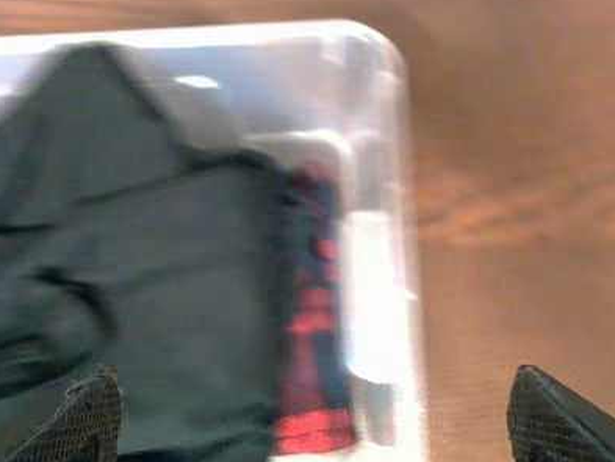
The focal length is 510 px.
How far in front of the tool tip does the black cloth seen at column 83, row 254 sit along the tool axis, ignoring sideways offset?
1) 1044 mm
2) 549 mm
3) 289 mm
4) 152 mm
4
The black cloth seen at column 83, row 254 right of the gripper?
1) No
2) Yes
1
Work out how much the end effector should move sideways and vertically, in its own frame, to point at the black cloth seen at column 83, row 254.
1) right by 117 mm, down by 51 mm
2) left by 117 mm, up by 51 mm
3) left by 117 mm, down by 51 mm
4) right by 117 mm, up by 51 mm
3
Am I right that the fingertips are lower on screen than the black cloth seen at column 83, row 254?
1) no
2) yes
2
